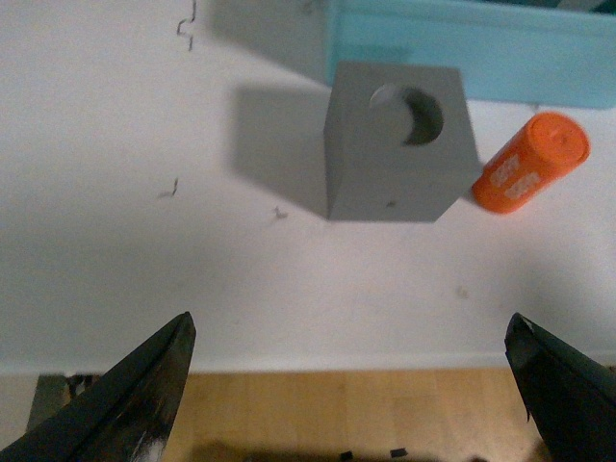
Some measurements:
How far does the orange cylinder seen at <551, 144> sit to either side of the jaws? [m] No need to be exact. Around 0.16 m to the right.
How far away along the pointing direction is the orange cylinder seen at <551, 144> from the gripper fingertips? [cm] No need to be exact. Still 18 cm.
